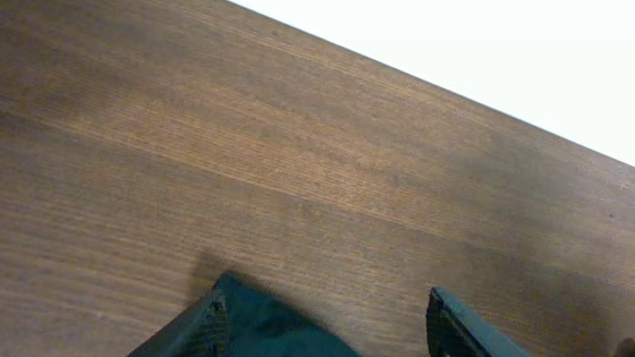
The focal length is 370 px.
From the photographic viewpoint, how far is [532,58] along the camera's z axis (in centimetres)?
31.0

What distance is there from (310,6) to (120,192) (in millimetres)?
202

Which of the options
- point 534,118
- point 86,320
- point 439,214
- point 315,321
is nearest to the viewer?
point 86,320

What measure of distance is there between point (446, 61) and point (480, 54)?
2.9 cm

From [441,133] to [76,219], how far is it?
0.939 feet

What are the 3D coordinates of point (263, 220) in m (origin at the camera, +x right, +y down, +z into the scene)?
(-0.037, 0.029, 0.255)

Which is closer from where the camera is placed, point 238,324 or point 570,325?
point 238,324

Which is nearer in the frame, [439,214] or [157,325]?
[157,325]

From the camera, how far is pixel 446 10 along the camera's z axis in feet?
0.93

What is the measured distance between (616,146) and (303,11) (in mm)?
369

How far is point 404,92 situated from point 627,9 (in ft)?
0.56

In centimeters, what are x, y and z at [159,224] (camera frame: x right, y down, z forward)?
(-9.9, 2.9, 23.3)

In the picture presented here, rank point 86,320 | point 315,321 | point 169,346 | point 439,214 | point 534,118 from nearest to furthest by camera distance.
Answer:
1. point 169,346
2. point 86,320
3. point 315,321
4. point 439,214
5. point 534,118

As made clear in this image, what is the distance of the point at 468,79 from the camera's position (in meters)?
0.34

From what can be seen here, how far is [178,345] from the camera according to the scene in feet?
0.22

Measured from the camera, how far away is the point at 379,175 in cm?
29.6

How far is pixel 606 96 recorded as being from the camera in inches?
13.11

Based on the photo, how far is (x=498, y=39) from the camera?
0.30m

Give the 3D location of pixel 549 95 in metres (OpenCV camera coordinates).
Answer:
(0.224, -0.080, 0.345)

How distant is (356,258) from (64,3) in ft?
0.89

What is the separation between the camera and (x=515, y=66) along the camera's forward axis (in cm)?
32.1

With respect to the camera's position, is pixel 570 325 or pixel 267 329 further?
pixel 570 325

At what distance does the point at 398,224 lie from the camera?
287mm
